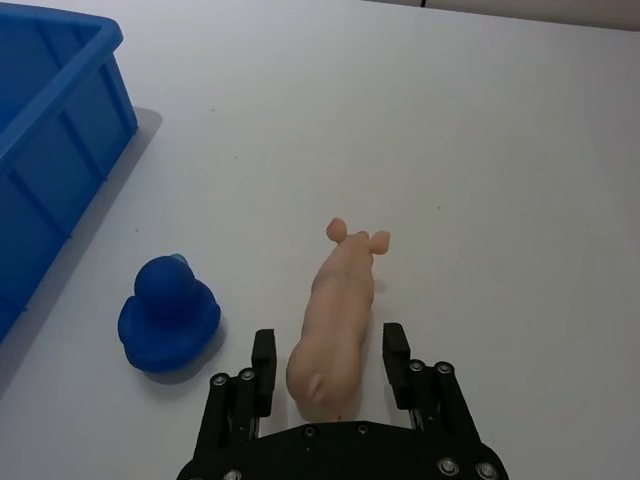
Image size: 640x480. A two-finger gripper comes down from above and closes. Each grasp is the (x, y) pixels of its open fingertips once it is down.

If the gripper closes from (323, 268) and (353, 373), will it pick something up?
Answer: No

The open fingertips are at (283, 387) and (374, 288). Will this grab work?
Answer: No

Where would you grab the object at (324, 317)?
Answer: [[287, 303], [387, 332]]

